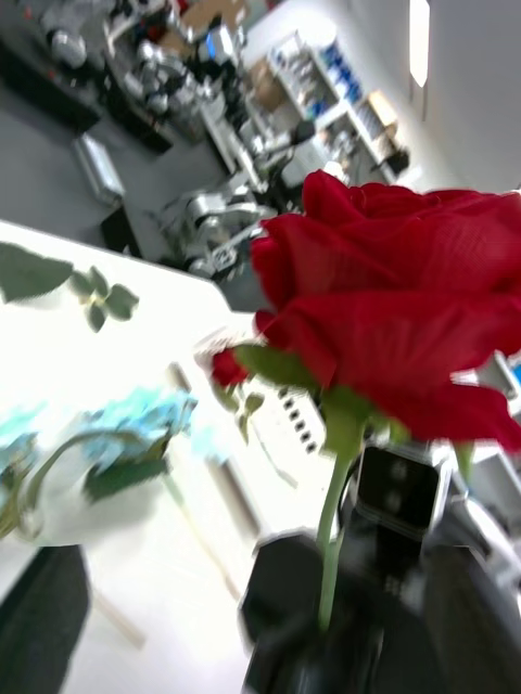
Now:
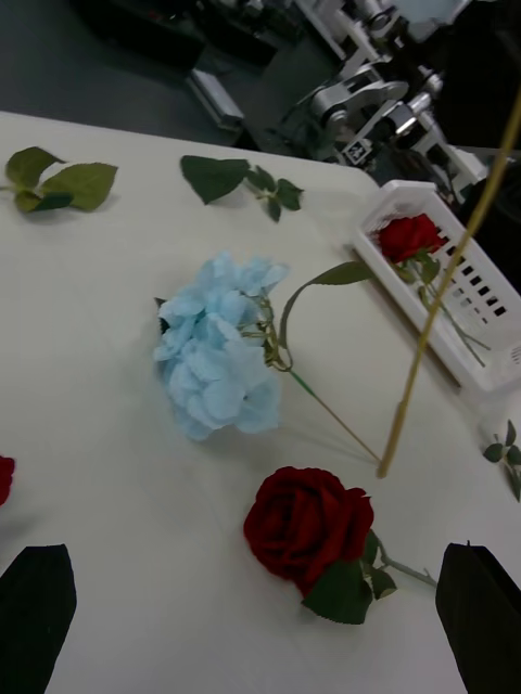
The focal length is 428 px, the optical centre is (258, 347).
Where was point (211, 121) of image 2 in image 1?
[89, 188]
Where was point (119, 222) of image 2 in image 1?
out of view
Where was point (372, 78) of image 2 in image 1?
[248, 200]
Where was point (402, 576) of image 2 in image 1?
out of view
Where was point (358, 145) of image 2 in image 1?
[224, 253]
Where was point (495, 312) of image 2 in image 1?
[307, 448]
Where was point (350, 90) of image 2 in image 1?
[226, 204]
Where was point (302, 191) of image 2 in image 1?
[137, 300]
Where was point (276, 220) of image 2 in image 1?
[96, 329]
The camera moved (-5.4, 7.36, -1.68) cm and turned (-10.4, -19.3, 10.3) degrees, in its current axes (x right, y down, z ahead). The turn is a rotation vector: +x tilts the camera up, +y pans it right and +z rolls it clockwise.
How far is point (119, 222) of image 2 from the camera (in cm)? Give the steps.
In image 1: out of view, so can't triangulate
Depth by eye ≈ 41.0 cm
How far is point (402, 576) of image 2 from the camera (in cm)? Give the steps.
In image 1: out of view, so can't triangulate
Depth by eye ≈ 38.6 cm
